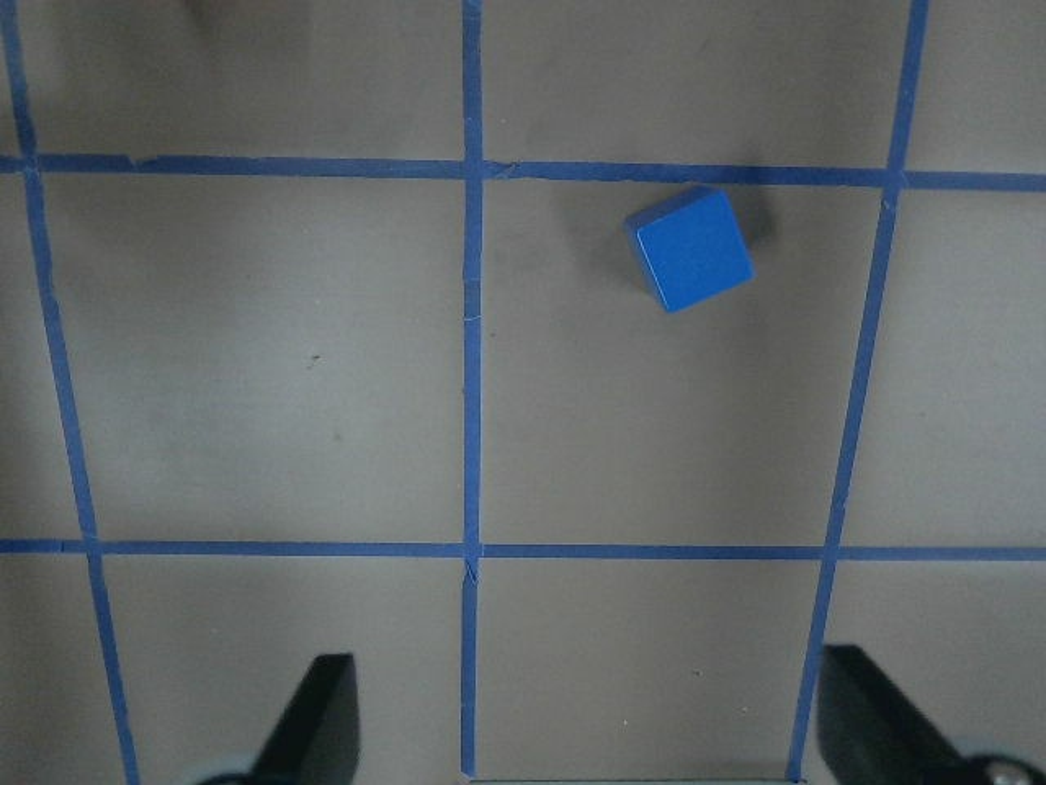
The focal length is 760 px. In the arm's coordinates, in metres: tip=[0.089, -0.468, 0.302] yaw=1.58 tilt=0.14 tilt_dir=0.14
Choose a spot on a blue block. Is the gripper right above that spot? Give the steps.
Blue block: pixel (688, 241)
Going straight down, the gripper lands at: (537, 364)
Error right in the picture: about 0.077 m
Error up in the picture: about 0.074 m
Picture right, in the arm's axes = (cos(yaw), sin(yaw)) = (cos(1.58), sin(1.58)) = (-0.009, 1.000)
Picture up, in the arm's axes = (-sin(yaw), cos(yaw)) = (-1.000, -0.009)
Move = error right * picture right + error up * picture up = 0.077 * (-0.009, 1.000) + 0.074 * (-1.000, -0.009) = (-0.075, 0.076) m
Target = tip + move = (0.089, -0.468) + (-0.075, 0.076) = (0.014, -0.392) m
Length of the move = sqrt((-0.075)^2 + 0.076^2) = 0.107 m
Lined up (within 0.02 m)? 0.107 >= 0.02, so no
